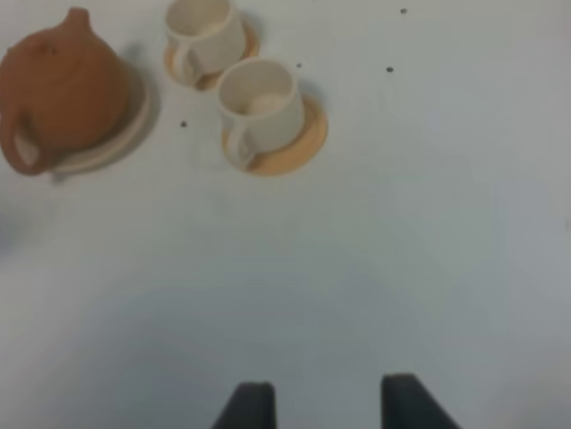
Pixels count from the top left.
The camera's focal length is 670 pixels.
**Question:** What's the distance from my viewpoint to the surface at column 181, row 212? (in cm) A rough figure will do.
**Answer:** Depth: 46 cm.

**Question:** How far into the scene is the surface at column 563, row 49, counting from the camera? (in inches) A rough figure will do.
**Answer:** Approximately 19 in.

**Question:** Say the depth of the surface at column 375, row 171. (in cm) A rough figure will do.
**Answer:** Close to 46 cm.

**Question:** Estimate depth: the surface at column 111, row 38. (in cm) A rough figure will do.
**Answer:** Maybe 58 cm.

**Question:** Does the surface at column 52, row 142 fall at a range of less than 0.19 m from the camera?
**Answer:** No

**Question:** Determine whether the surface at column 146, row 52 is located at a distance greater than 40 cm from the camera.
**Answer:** Yes

